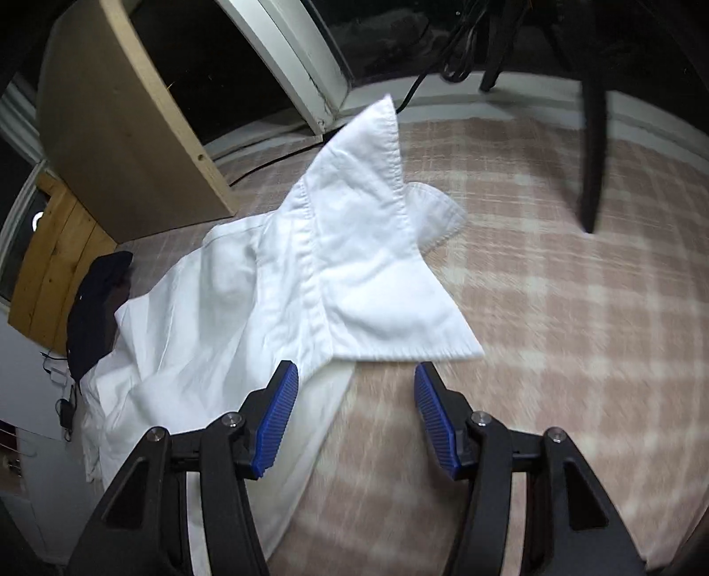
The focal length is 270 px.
Question: Give the 3D distance separating point <425, 230> and point <511, 345>. Measure in centimeters. Roughly is fine. Number only.
Answer: 8

Question: Give the 3D distance separating point <348, 420> and point <157, 320>. Measure in centimeters. Roughly is fine. Number only.
Answer: 19

Question: Give the 3D distance separating point <182, 209> and point <260, 258>. Measure in centimeters. Roughly is fine. Number only.
Answer: 22

Question: Is it point <260, 258> or point <457, 499> that's farther from the camera?
Answer: point <260, 258>

Question: Guess how far point <157, 320> is from the lens. Measure in centimeters. Roughly is fine. Number only.
Answer: 20

Question: Give the depth of point <182, 209> relative to the camera. Measure in centimeters. Roughly is fine. Number only.
Answer: 28

Question: How far from the camera would you say point <348, 420> is, in centimeters? Roughly is fine. Number only.
Answer: 14

